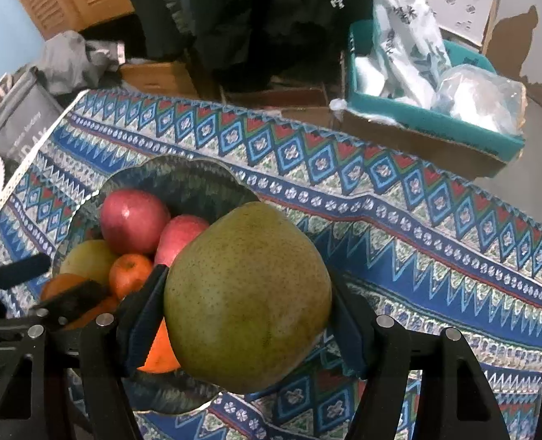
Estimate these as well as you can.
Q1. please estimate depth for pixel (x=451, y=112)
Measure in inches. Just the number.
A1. 12.5

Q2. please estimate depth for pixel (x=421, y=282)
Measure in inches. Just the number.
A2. 7.7

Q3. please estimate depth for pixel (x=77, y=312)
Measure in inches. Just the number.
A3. 4.2

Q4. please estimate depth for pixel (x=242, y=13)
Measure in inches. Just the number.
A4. 13.8

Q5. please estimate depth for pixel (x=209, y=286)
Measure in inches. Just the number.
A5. 3.1

